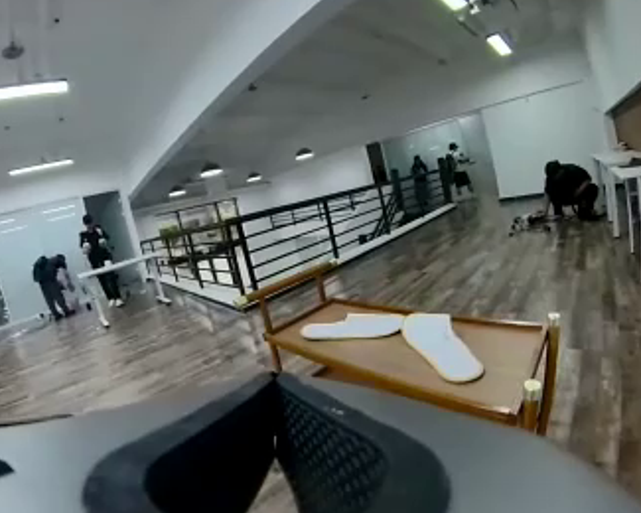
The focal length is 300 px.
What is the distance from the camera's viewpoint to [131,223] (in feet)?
16.995

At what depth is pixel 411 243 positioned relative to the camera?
4545 millimetres

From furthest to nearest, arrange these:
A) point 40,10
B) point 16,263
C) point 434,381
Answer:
point 16,263
point 40,10
point 434,381

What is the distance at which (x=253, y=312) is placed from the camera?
3016mm

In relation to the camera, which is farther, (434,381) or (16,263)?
(16,263)

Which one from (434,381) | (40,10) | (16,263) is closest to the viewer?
(434,381)

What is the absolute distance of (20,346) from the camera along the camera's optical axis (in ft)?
9.519

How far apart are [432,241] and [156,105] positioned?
440.3cm

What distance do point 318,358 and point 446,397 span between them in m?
0.305

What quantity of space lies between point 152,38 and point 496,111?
5.689m

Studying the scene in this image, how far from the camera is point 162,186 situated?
16.323 feet

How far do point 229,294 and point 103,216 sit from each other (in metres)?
3.644

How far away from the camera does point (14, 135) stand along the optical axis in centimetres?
354.0

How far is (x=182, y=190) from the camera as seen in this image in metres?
5.096

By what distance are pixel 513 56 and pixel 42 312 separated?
32.360 feet

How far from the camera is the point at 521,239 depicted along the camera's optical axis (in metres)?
3.325

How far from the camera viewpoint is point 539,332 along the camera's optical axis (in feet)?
1.853

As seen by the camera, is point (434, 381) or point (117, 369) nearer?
point (434, 381)

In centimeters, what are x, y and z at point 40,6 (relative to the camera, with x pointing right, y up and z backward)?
(-263.6, 240.3, -152.7)

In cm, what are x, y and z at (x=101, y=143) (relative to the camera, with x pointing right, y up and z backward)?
(-433.7, 223.9, -472.7)

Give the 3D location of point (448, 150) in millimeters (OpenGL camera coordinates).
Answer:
(2425, 1913, -5223)

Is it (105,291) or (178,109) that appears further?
(105,291)

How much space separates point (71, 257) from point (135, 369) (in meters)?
4.168
